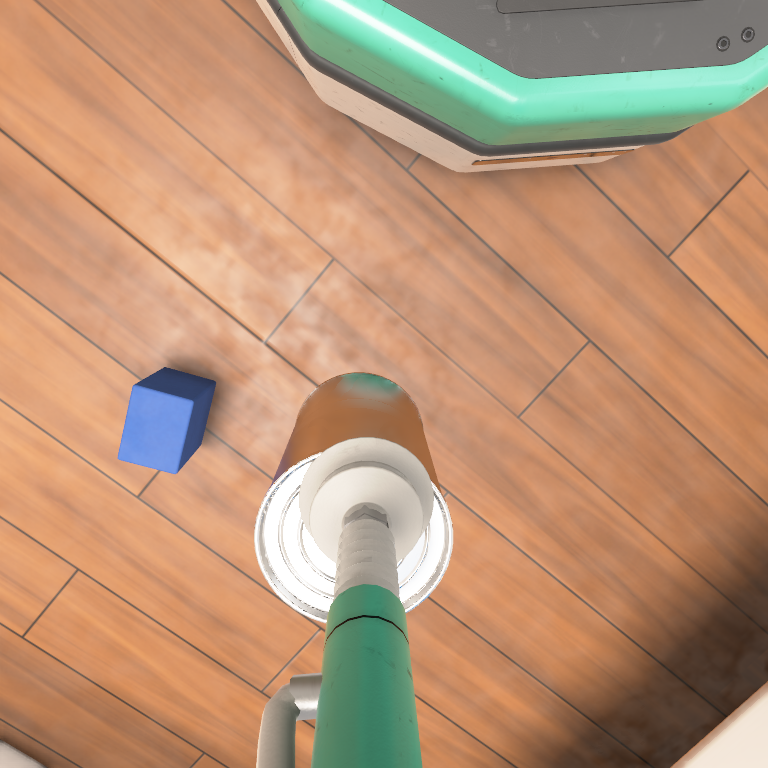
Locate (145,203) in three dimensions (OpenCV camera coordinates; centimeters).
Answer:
(-24.8, -18.8, 58.7)

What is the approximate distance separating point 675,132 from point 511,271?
21.2 centimetres

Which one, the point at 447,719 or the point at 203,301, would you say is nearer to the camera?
the point at 203,301

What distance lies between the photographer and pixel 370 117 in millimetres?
505

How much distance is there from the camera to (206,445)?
64.8 centimetres

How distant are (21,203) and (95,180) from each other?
81 mm

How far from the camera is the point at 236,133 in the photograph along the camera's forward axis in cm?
57.5

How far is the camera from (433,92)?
36.6cm

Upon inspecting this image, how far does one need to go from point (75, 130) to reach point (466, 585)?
0.668 metres

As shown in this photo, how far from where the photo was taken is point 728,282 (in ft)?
2.061

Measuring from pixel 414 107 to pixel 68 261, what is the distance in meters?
0.404

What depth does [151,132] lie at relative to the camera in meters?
0.572

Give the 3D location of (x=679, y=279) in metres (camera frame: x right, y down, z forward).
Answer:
(0.328, -0.116, 0.625)

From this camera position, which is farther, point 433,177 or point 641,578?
point 641,578

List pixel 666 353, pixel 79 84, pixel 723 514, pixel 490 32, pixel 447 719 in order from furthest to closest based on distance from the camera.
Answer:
pixel 447 719
pixel 723 514
pixel 666 353
pixel 79 84
pixel 490 32

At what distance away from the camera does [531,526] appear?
27.04 inches

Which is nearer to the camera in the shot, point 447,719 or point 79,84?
point 79,84

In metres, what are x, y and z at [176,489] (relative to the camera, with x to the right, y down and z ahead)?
(-0.243, 0.123, 0.659)

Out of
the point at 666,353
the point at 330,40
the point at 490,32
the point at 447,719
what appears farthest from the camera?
the point at 447,719

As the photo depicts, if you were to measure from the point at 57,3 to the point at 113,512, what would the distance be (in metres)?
0.531

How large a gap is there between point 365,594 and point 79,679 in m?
0.774

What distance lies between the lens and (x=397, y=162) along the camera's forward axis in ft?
1.925

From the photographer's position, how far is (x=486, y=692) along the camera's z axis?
73.8 centimetres
